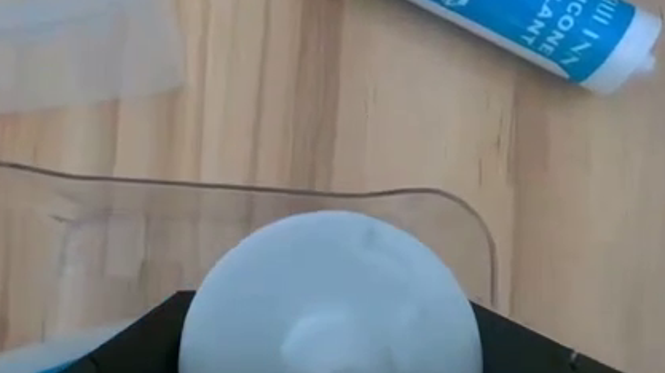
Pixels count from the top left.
Looking at this photo, what's the depth of point <32, 174>?
=> 0.322 m
Checking: how far is point <523, 78> from my camera right now?
=> 0.348 m
Looking at this photo, what's the depth of point <228, 333>?
=> 0.076 m
Which has the larger depth value, point <236, 357> or point <303, 190>?
=> point <303, 190>
How far would I have to move to get from point <504, 53> to point <303, 190> in a straight line?
=> 0.155 m
Estimate how far from the lens point <504, 53> is.
=> 0.350 m
Distance of point <45, 227> from the lens?
=> 0.317 m
Straight-line distance, point <236, 357> to point <32, 174>?
=> 0.311 m
